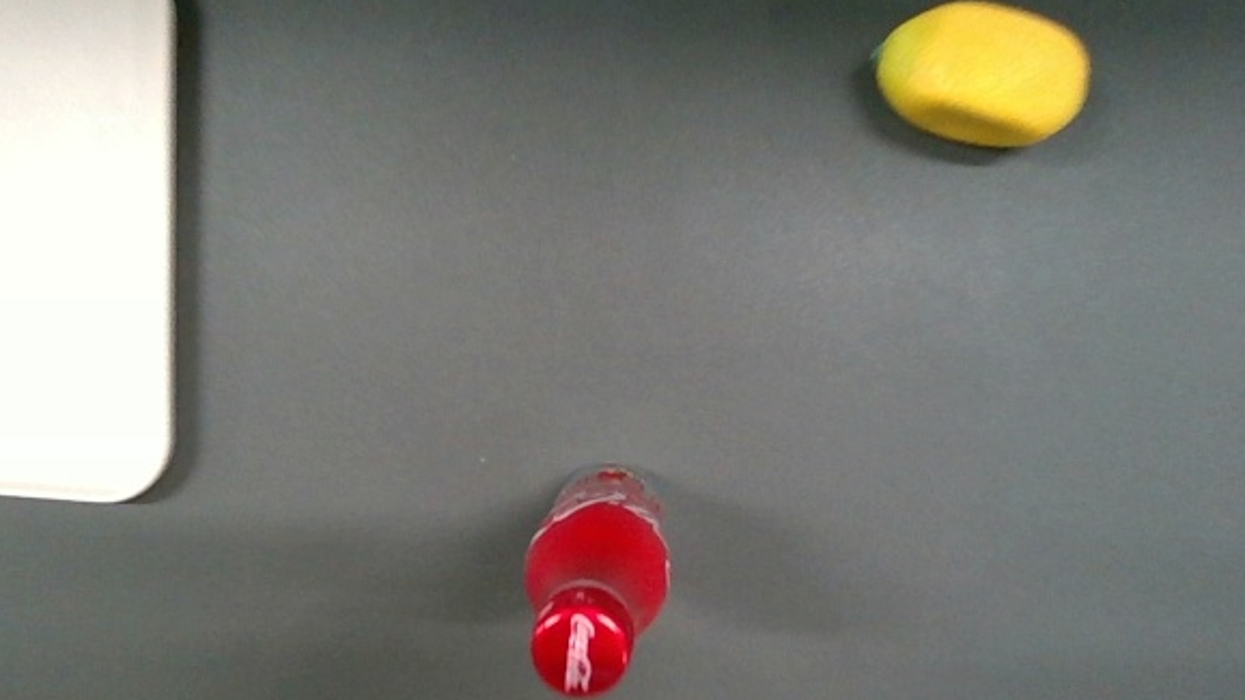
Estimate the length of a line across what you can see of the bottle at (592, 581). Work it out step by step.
Physical size ~ 4.9 cm
Endpoints: (526, 581), (668, 581)
Apparent size = 668 - 526 = 142 px
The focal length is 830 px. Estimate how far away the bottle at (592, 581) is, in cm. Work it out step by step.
Depth = focal length * physical size / apparent size = 830 * 4.9 / 142 = 28.6 cm
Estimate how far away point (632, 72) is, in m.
0.382
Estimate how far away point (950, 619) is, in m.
0.404
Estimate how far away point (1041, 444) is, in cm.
39.3
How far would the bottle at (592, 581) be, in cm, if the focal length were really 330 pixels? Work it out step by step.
Depth = focal length * physical size / apparent size = 330 * 4.9 / 142 = 11.4 cm
